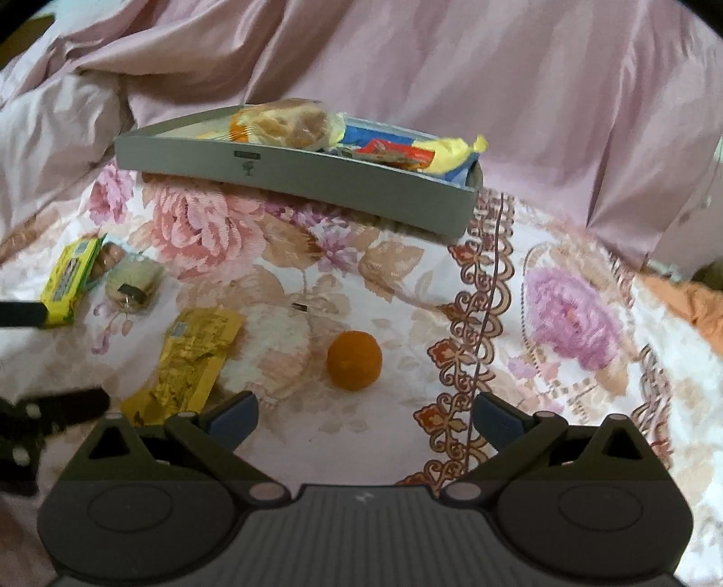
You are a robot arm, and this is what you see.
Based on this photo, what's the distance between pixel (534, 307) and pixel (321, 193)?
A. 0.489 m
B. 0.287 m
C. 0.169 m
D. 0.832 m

C

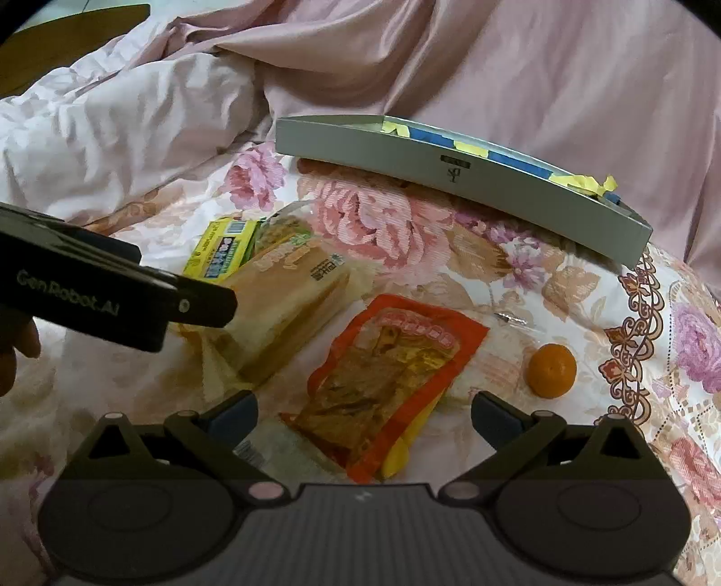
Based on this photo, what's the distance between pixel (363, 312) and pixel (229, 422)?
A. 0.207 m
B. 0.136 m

B

